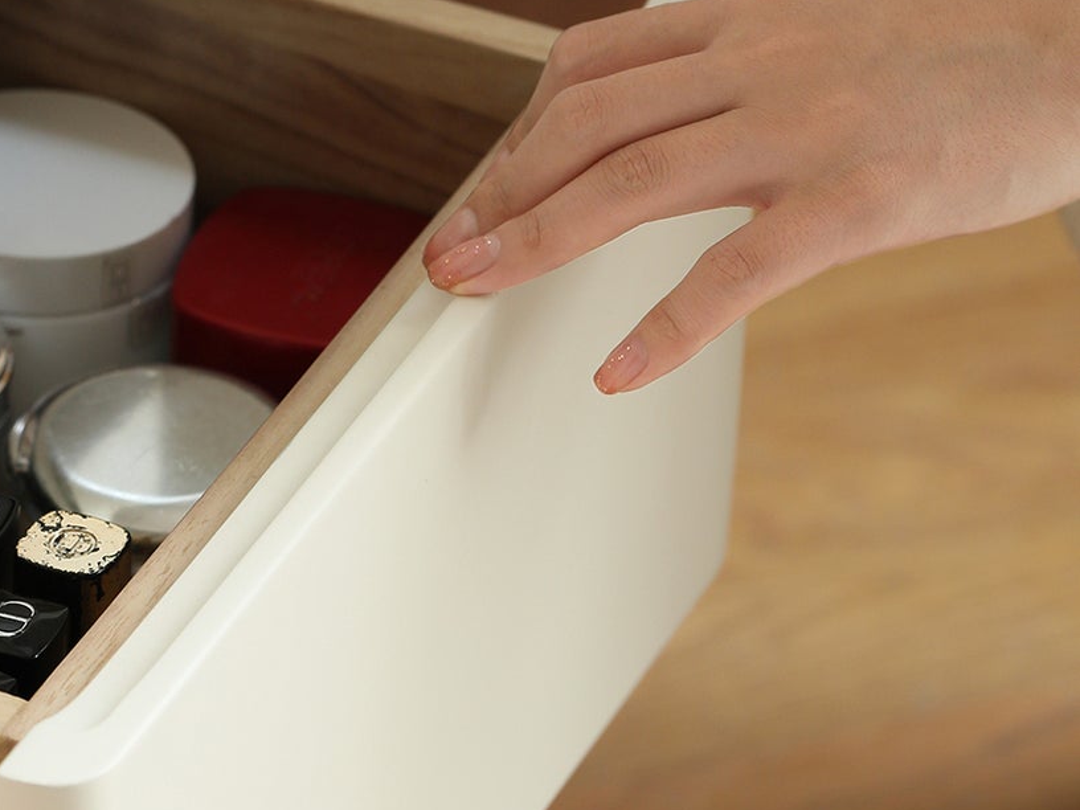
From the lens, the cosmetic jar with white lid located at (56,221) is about 97.6 centimeters away.
